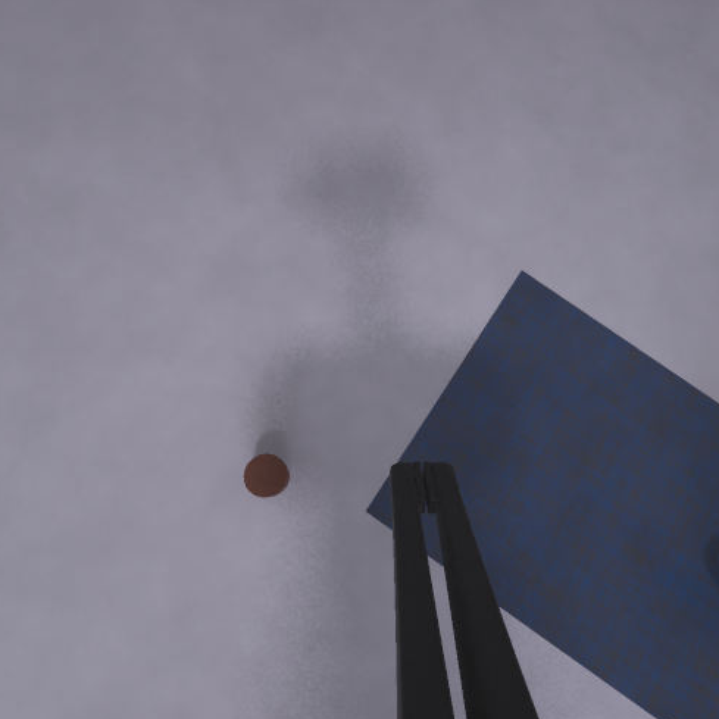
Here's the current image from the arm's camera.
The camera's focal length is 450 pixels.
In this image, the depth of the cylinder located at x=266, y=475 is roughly 0.252m.
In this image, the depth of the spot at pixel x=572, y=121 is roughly 0.391m.
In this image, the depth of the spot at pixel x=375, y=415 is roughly 0.302m.
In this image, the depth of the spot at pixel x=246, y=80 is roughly 0.365m.
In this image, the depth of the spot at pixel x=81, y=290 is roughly 0.304m.
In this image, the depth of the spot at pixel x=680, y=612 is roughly 0.286m.
